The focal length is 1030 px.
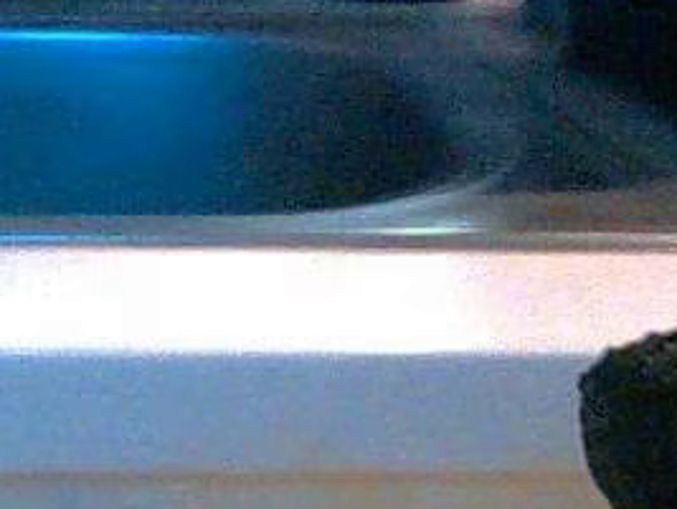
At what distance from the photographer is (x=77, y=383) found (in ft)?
0.792

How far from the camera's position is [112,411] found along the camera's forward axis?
24.6cm

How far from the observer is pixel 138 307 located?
0.264m

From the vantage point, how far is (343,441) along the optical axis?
0.260 m

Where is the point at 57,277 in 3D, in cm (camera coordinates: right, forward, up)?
(-7.8, 27.5, -0.6)

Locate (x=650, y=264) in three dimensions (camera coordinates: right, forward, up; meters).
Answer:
(0.094, 0.324, -0.003)

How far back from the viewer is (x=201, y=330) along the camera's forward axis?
255mm

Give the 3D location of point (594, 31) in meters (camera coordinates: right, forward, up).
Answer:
(0.135, 0.569, 0.119)

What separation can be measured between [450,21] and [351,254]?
1.447 ft

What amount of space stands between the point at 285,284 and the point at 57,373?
7.2 cm

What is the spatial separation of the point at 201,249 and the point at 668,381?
21.5cm

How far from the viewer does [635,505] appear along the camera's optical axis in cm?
10.0

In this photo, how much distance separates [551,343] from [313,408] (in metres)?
0.064

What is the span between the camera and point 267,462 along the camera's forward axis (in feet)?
0.848

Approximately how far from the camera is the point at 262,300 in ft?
0.902

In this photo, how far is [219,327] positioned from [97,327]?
0.031 m

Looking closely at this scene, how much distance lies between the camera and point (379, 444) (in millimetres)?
262
